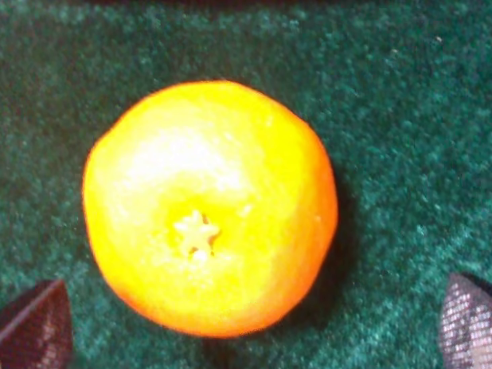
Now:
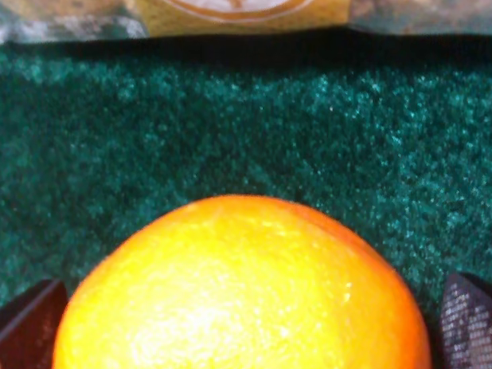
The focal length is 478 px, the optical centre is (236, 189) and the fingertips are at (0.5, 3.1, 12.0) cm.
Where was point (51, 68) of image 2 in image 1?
[74, 11]
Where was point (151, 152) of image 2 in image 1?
[147, 71]
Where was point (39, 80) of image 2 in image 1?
[65, 21]
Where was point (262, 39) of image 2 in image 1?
out of view
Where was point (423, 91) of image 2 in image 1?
[335, 17]
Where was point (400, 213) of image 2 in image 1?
[325, 108]
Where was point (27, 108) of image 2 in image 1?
[57, 43]
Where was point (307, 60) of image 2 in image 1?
out of view
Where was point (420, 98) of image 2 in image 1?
[333, 23]
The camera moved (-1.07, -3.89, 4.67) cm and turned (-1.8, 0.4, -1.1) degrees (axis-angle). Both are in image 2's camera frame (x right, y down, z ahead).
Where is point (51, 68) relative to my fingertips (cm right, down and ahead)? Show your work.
Same point in image 1: (74, 11)
Lens distortion: small
Without the rotation = (74, 11) rotated by (1.8, -0.4, 1.1) degrees = (72, -10)
Shift in y = -10 - 68 = -78 px
Pixels from centre = -10 - 189 = -199 px
Depth = (focal length × move down - pixels from centre × move ahead) / shift = (478 × (-3.89) - (-199) × 4.67) / (-78) = (-1859.42 - (-929.33)) / (-78) = -930.09 / (-78) = 11.9 cm
Right of the camera = (x - centre x) × depth / focal length = (51 - 236) × 11.9 / 478 = -4.6 cm
Down from the camera = (y - centre y) × depth / focal length = (68 - 189) × 11.9 / 478 = -3.0 cm
Offset = (right, down, depth) - fingertips = (-4.6, -3.0, 11.9) - (0.5, 3.1, 12.0) = (-5.1, -6.1, -0.1) cm
Between the fingers? no
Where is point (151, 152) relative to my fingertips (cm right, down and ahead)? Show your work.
Same point in image 1: (147, 71)
Lens distortion: small
Without the rotation = (147, 71) rotated by (1.8, -0.4, 1.1) degrees = (145, 53)
Shift in y = 53 - 152 = -99 px
Pixels from centre = 53 - 189 = -136 px
Depth = (focal length × move down - pixels from centre × move ahead) / shift = (478 × (-3.89) - (-136) × 4.67) / (-99) = (-1859.42 - (-635.12)) / (-99) = -1224.3 / (-99) = 12.4 cm
Right of the camera = (x - centre x) × depth / focal length = (151 - 236) × 12.4 / 478 = -2.2 cm
Down from the camera = (y - centre y) × depth / focal length = (152 - 189) × 12.4 / 478 = -1.0 cm
Offset = (right, down, depth) - fingertips = (-2.2, -1.0, 12.4) - (0.5, 3.1, 12.0) = (-2.7, -4.1, 0.4) cm
Between the fingers? no
